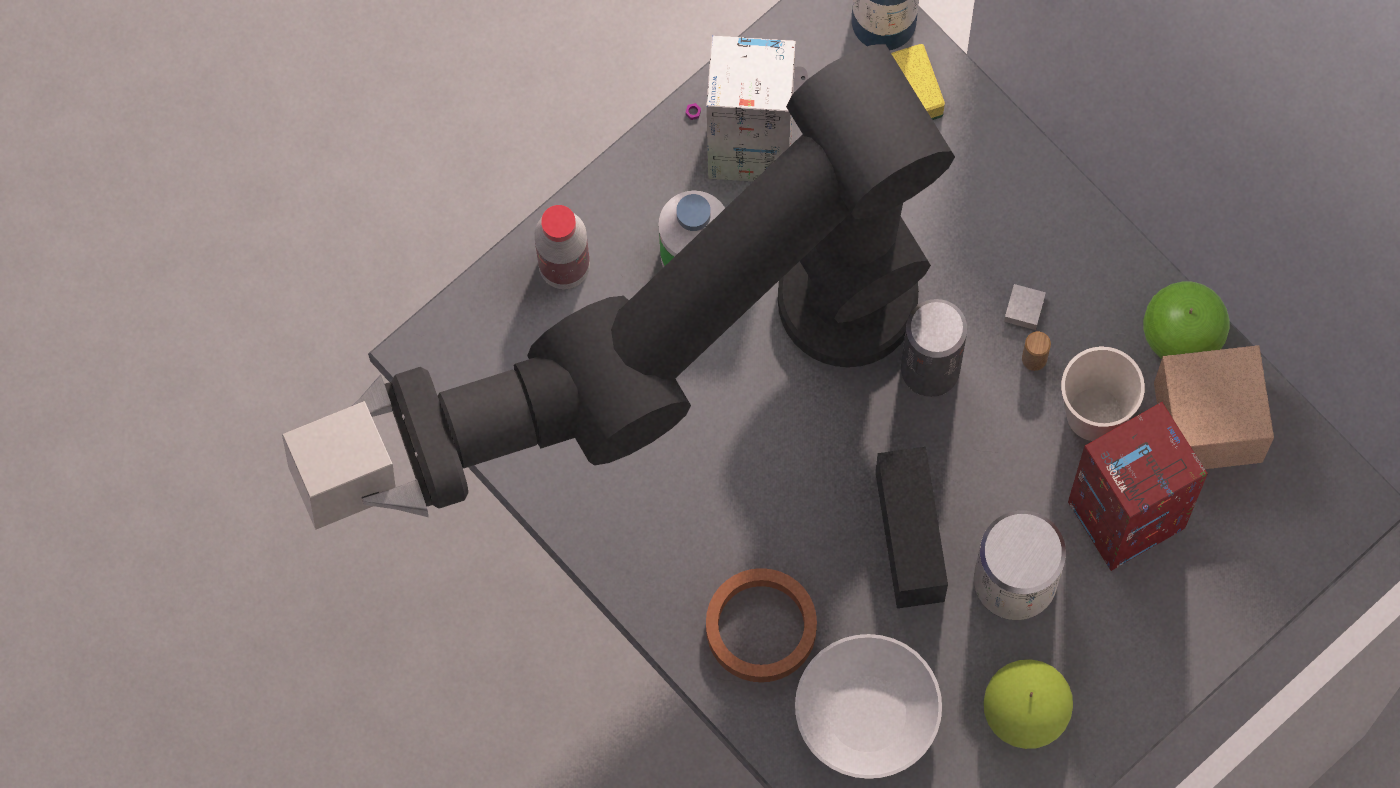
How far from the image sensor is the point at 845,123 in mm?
3364

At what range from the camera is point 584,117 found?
15.451 feet

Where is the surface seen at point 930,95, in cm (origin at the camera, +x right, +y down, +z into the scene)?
(20.8, -27.0, 385.4)

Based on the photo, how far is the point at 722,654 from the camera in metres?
3.726

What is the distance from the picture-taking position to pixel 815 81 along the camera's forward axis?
132.88 inches

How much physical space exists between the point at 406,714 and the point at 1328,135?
1.225 meters

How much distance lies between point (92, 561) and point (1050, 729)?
132.1 centimetres

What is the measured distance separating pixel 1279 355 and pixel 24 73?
55.76 inches

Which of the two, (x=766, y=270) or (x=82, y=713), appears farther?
(x=82, y=713)

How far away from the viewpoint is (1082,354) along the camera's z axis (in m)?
3.729

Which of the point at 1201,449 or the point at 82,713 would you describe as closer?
the point at 1201,449

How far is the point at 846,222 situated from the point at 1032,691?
0.456 meters

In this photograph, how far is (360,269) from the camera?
466.4cm

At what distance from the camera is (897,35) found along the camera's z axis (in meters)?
3.870

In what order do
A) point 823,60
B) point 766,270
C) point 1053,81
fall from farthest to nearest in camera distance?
1. point 1053,81
2. point 823,60
3. point 766,270

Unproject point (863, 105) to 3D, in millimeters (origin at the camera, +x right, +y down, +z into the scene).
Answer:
(129, -228, 3362)

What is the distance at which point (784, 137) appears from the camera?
3745mm
